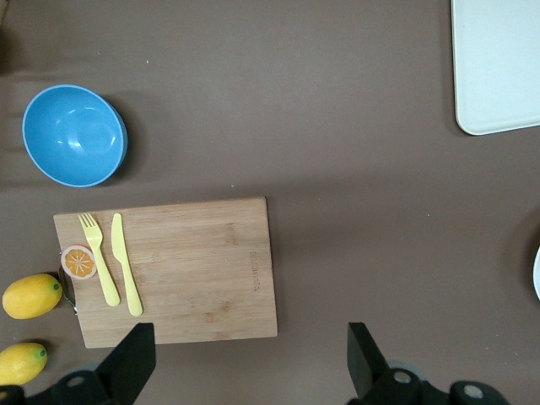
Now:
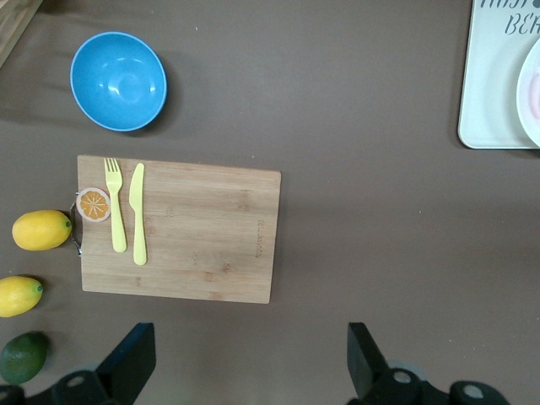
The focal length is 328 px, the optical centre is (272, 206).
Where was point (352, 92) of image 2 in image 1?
[327, 97]
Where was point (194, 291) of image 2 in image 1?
[197, 334]
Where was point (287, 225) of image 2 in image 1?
[282, 252]
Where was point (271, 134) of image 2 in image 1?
[247, 159]
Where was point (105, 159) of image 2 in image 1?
[80, 216]
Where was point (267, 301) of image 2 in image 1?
[275, 334]
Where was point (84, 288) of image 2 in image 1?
[87, 346]
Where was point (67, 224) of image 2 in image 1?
[56, 287]
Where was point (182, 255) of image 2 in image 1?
[178, 299]
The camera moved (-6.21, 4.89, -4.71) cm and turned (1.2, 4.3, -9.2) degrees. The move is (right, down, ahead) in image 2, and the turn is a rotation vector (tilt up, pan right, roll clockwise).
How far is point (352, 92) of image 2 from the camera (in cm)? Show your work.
In image 1: (327, 97)
Lens distortion: small
Without the rotation = (327, 97) rotated by (-1.2, -4.3, 9.2) degrees = (318, 114)
Disparity in x = 318 − 352 = -34 px
Pixels from centre = 318 − 272 = 46 px
Depth = (focal length × move right − pixels from centre × move ahead) ÷ disparity = (328 × (-6.21) − 46 × (-4.71)) ÷ (-34) = (-2036.88 − (-216.66)) ÷ (-34) = -1820.22 ÷ (-34) = 53.5 cm
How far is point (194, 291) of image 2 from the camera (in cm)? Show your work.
In image 1: (197, 334)
Lens distortion: small
Without the rotation = (197, 334) rotated by (-1.2, -4.3, 9.2) degrees = (149, 329)
Disparity in x = 149 − 194 = -45 px
Pixels from centre = 149 − 272 = -123 px
Depth = (focal length × move right − pixels from centre × move ahead) ÷ disparity = (328 × (-6.21) − (-123) × (-4.71)) ÷ (-45) = (-2036.88 − 579.33) ÷ (-45) = -2616.21 ÷ (-45) = 58.1 cm
